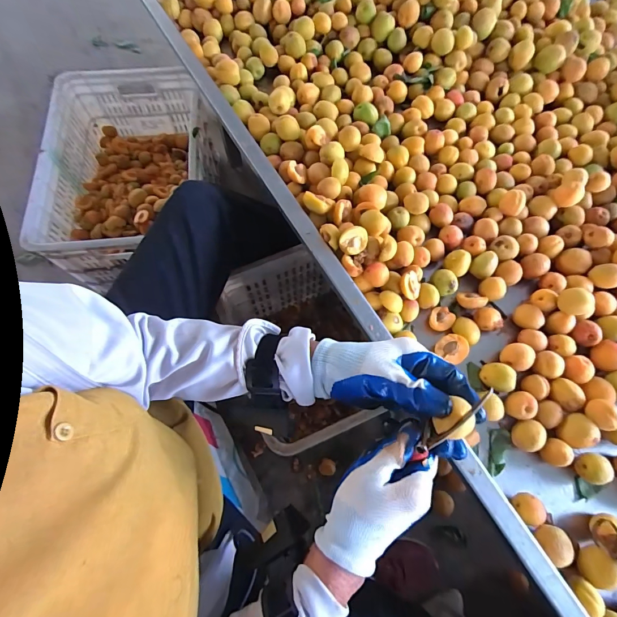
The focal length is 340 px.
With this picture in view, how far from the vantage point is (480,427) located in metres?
0.47

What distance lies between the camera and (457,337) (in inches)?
18.92

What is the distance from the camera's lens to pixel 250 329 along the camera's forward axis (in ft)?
1.24

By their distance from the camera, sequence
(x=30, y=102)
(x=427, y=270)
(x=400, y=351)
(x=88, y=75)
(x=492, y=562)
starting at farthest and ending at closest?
(x=30, y=102) > (x=88, y=75) > (x=492, y=562) > (x=427, y=270) > (x=400, y=351)

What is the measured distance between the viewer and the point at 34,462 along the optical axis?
218mm

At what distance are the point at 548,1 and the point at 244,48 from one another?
0.65 metres

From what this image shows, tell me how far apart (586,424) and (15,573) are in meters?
0.56

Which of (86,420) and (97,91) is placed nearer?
(86,420)

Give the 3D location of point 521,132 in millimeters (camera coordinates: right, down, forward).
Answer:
(390, -323, 631)

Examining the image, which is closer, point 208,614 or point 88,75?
point 208,614

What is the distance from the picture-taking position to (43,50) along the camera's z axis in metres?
1.29

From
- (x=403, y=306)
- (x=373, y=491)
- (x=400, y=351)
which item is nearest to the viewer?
(x=373, y=491)

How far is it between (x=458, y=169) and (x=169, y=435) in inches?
23.38

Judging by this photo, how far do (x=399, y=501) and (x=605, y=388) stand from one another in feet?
1.16

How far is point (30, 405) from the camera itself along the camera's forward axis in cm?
22.6

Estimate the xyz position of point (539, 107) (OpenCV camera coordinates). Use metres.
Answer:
(0.445, -0.388, 0.664)

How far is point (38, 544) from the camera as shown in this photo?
7.77 inches

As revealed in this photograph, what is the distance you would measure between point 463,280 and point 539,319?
4.55 inches

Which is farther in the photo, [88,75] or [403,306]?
[88,75]

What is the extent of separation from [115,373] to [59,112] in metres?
0.90

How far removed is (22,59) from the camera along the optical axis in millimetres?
1295

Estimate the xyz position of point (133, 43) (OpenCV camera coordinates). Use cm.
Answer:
(-65.0, -98.6, 128.2)

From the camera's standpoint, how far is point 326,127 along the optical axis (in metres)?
0.61
